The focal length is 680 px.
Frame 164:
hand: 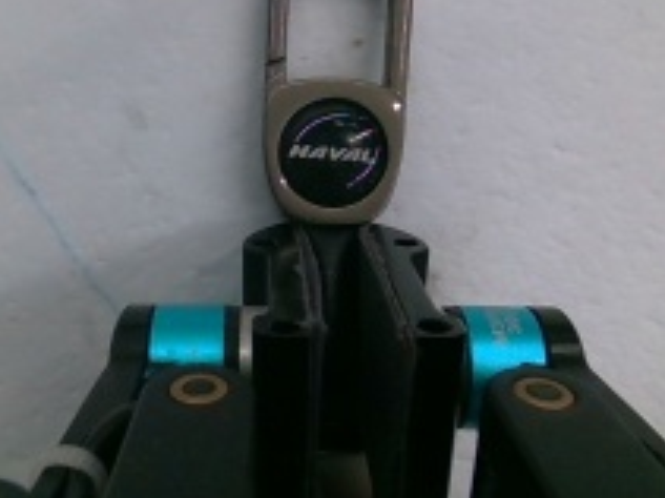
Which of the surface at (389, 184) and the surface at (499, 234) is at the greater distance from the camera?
the surface at (499, 234)
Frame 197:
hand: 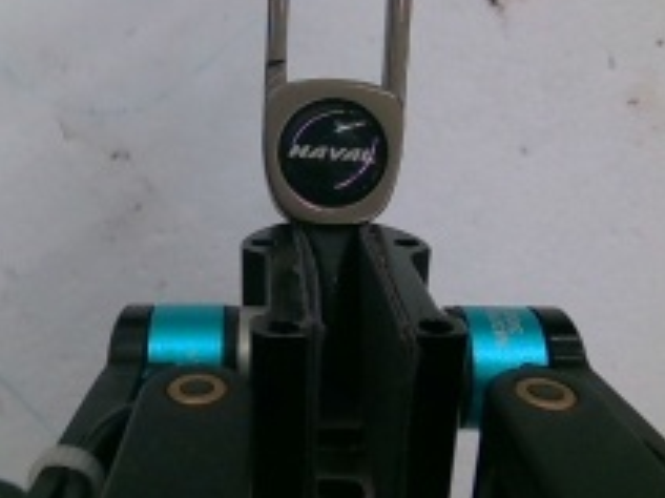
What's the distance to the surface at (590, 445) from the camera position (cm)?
~6.9 cm
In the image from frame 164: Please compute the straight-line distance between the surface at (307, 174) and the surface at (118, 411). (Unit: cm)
~3.5 cm
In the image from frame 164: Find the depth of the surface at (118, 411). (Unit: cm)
~7.0 cm
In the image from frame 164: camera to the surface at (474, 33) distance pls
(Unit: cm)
~11.3 cm
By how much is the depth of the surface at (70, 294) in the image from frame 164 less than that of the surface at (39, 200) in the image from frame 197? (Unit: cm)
6.8 cm
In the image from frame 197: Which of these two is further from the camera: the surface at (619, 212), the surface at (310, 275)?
the surface at (619, 212)
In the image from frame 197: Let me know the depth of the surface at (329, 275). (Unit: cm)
~11.0 cm
